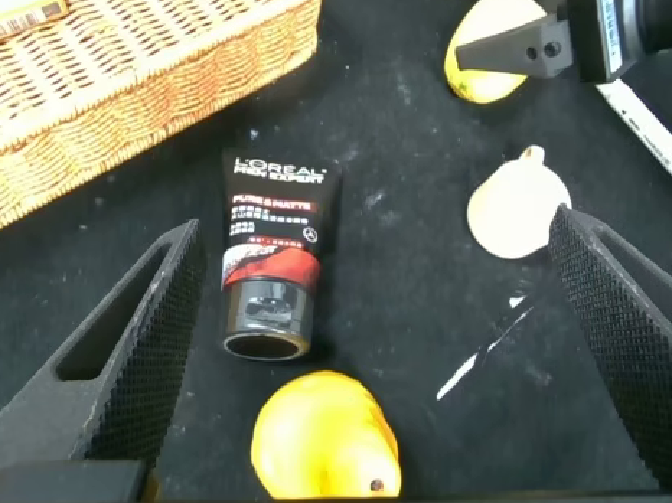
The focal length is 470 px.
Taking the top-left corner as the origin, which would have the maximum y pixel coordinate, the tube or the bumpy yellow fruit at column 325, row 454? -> the bumpy yellow fruit
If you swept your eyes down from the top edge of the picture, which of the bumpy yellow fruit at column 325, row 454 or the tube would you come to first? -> the tube
